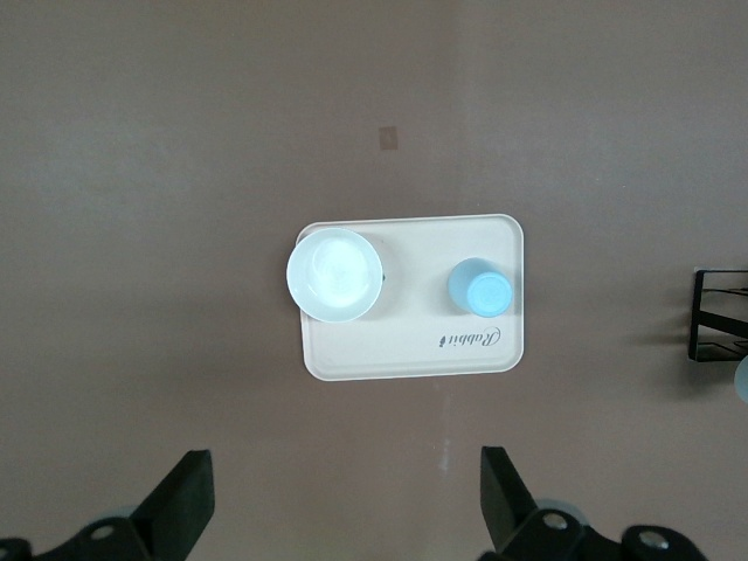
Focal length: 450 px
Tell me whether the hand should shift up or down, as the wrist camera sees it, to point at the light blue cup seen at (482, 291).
up
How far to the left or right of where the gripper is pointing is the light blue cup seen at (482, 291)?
right: 134 mm
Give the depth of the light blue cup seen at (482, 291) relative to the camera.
roughly 540 mm
